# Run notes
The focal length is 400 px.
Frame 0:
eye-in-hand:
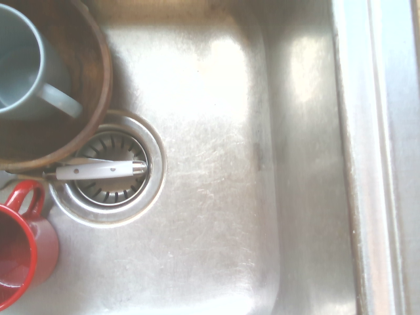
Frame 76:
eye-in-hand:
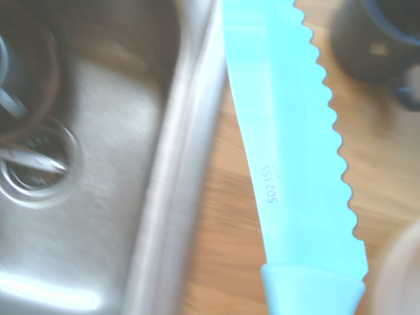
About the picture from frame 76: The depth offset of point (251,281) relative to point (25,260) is -178 mm.
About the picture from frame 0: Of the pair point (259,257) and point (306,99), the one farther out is point (259,257).
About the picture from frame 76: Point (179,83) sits 376 mm from the camera.
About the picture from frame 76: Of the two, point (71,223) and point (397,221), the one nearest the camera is point (397,221).
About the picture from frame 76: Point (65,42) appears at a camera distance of 537 mm.
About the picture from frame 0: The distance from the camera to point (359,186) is 206 mm.
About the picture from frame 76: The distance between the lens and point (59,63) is 501 mm.
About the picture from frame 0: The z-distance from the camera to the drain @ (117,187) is 405 mm.
